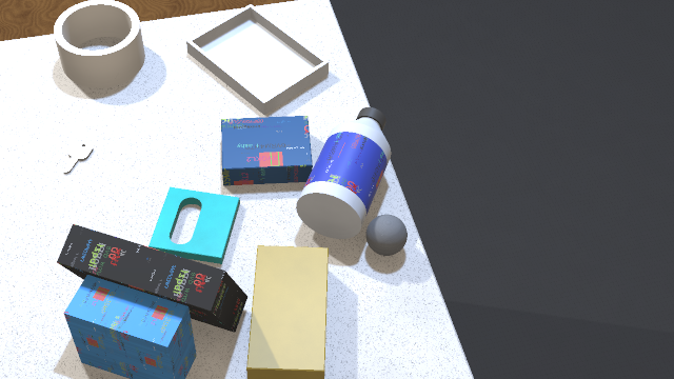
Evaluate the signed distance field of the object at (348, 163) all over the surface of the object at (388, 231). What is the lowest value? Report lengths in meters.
Around 0.005 metres.

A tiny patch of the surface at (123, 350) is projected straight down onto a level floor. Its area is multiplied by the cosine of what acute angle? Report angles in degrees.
Around 90 degrees.

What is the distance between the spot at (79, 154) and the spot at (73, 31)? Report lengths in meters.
Around 0.170 metres.

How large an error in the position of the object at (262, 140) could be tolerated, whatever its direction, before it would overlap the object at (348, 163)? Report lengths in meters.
Around 0.006 metres.

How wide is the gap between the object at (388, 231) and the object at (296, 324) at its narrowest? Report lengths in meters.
Around 0.043 metres.

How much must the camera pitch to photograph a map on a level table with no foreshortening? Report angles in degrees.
Around 39 degrees.

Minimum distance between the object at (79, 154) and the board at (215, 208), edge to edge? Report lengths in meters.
Around 0.101 metres.

